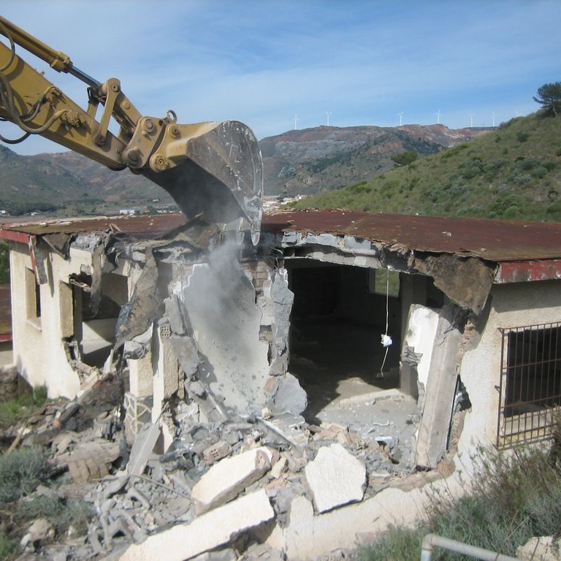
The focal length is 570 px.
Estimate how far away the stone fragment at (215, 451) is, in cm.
616.8
